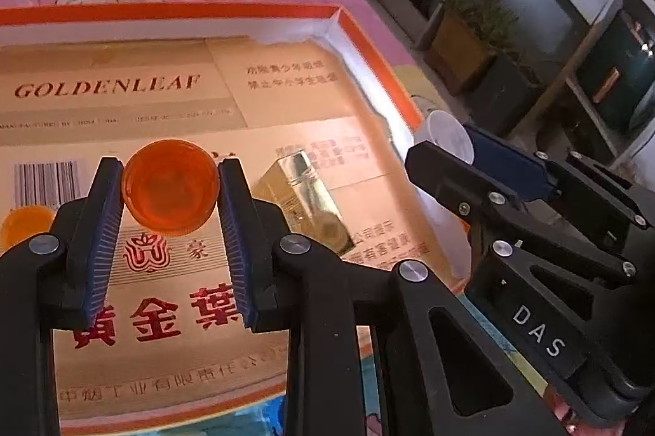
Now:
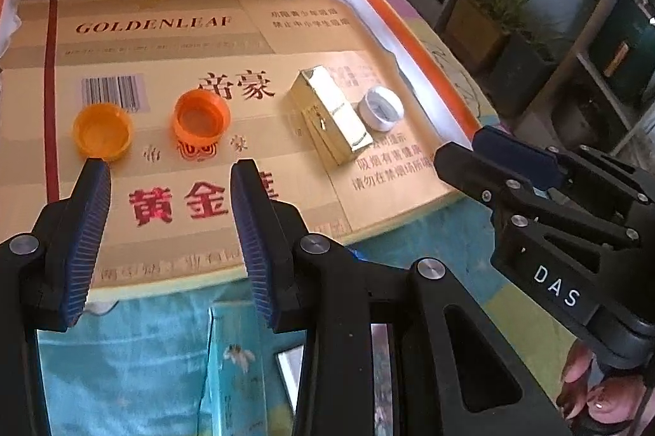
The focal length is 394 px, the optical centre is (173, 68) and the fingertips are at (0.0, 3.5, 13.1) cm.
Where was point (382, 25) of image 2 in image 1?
[373, 83]
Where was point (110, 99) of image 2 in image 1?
[46, 192]
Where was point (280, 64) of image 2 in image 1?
[253, 142]
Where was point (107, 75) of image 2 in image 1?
[44, 160]
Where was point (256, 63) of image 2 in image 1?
[224, 141]
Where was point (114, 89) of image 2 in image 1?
[52, 179]
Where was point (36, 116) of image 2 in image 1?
out of view
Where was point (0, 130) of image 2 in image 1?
out of view
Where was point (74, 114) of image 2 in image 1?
[3, 212]
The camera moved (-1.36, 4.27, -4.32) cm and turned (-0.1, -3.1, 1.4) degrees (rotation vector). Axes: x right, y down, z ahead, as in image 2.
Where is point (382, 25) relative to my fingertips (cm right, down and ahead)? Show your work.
In image 1: (373, 83)
Lens distortion: too large to triangulate
Depth ≈ 29.3 cm
Right of the camera ≈ 17.4 cm
Down from the camera ≈ -3.6 cm
From the fingertips = (right, down, depth) - fingertips = (17.4, -3.6, 29.3) - (0.0, 3.5, 13.1) = (17.4, -7.1, 16.2) cm
Between the fingers? no
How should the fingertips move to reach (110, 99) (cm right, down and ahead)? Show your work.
In image 1: (46, 192)
Lens distortion: too large to triangulate
Depth ≈ 22.1 cm
Right of the camera = (x - centre x) * depth / focal length = (110 - 173) * 22.1 / 394 = -3.5 cm
Down from the camera = (y - centre y) * depth / focal length = (99 - 68) * 22.1 / 394 = 1.7 cm
From the fingertips = (right, down, depth) - fingertips = (-3.5, 1.7, 22.1) - (0.0, 3.5, 13.1) = (-3.5, -1.8, 9.0) cm
Between the fingers? no
